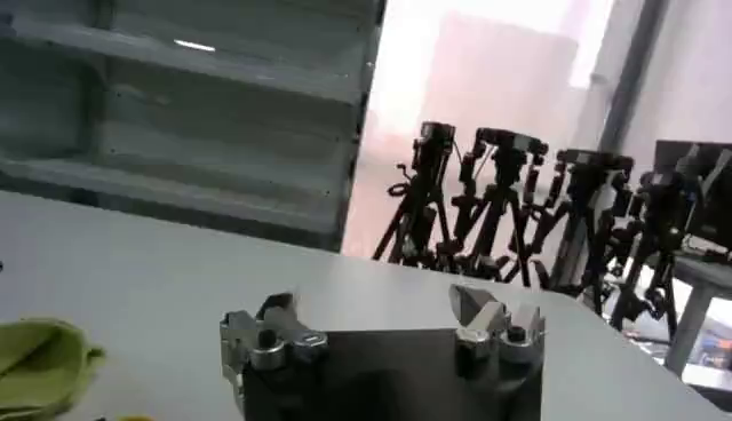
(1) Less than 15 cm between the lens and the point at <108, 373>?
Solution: no
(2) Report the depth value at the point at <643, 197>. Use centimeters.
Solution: 130.7
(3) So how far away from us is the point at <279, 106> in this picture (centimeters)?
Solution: 133.4
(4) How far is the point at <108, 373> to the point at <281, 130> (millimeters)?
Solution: 1174
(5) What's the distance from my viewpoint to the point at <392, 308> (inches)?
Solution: 18.1
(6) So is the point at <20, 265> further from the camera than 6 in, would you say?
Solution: yes
